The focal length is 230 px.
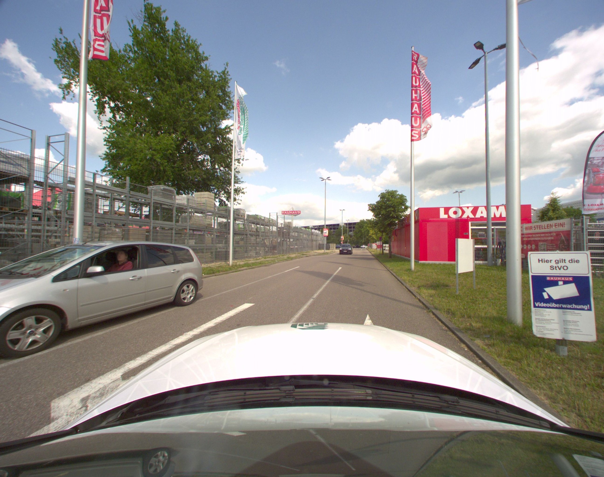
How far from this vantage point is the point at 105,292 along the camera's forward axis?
393 centimetres

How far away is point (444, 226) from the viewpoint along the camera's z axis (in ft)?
47.1

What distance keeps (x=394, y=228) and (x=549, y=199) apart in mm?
17210

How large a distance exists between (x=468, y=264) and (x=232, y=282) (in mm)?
8287

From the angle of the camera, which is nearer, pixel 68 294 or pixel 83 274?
pixel 68 294

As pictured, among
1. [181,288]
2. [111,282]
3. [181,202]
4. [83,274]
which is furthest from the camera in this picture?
[181,202]

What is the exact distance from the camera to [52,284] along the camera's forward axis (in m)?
3.36

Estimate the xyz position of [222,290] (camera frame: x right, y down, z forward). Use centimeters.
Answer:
(-282, 175, 760)

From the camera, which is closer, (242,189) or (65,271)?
(65,271)

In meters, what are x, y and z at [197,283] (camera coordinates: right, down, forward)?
(-2.87, 1.22, 5.99)

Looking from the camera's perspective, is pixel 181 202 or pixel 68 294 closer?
pixel 68 294

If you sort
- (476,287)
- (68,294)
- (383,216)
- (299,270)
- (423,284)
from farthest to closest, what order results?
1. (383,216)
2. (299,270)
3. (423,284)
4. (476,287)
5. (68,294)

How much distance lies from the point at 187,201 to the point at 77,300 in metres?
11.9

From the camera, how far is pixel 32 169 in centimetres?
838

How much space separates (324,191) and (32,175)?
106ft

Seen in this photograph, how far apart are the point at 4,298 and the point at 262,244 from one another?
2110cm

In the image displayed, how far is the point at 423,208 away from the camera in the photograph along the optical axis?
48.1 feet

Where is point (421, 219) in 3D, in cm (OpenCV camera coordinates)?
(751, -114, 1469)

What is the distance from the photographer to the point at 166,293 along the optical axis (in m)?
5.01

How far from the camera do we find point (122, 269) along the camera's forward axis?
4666 millimetres

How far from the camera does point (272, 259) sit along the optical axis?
21.3 m

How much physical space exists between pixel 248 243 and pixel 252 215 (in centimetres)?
435

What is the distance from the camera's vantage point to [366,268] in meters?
14.1
